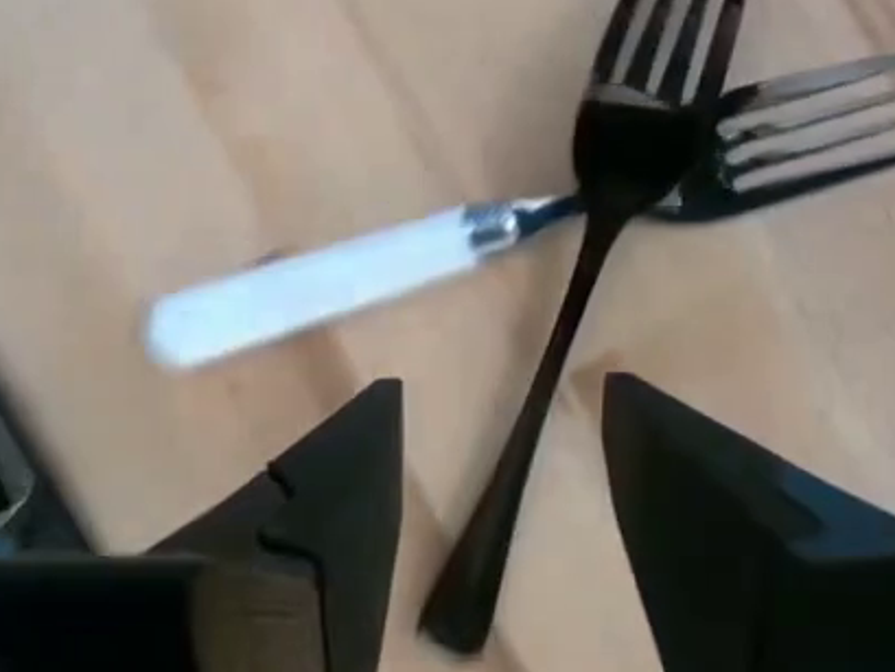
What advance is still needed to bring the fingertips level with the black fork located at (565, 322)?
[1] 0.043 meters
[2] 0.061 meters
[1]
Q: lateral offset of the black fork located at (565, 322) from the end effector's fingertips.
right by 0.016 meters
Would you say the white-handled fork located at (362, 272) is less than 0.08 meters from the gripper's fingertips?
[1] No
[2] Yes
[2]
